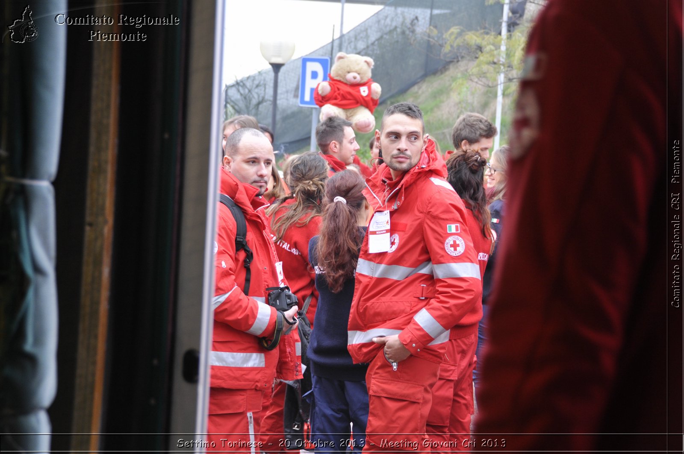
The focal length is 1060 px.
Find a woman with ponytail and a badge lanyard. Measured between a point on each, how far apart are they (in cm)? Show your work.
Woman with ponytail: pixel (463, 343), depth ≈ 398.5 cm
Badge lanyard: pixel (379, 227), depth ≈ 371.9 cm
Difference across the image ≈ 54.5 cm
Depth difference = 398.5 - 371.9 = 26.6 cm
Distance = √(difference across the image² + depth difference²) = √(54.5² + 26.6²) = 60.6 cm
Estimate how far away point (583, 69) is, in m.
2.32
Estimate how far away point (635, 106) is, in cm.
232.3
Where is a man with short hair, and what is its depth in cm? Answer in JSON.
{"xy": [410, 280], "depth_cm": 365.6}
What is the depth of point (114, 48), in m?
2.54
